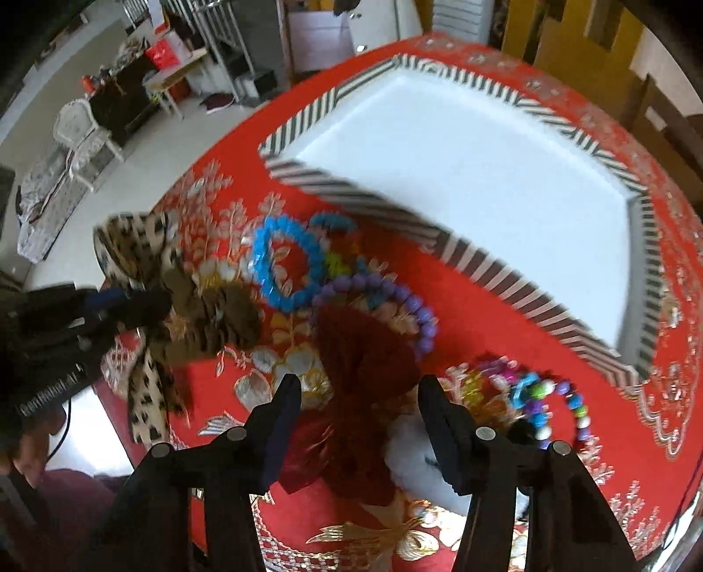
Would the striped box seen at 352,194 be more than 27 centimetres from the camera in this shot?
No.
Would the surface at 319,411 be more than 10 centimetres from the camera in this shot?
Yes.
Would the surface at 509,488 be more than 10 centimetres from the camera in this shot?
No.
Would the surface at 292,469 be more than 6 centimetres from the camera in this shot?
Yes.
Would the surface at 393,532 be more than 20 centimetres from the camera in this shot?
No.
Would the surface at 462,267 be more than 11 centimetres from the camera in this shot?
Yes.
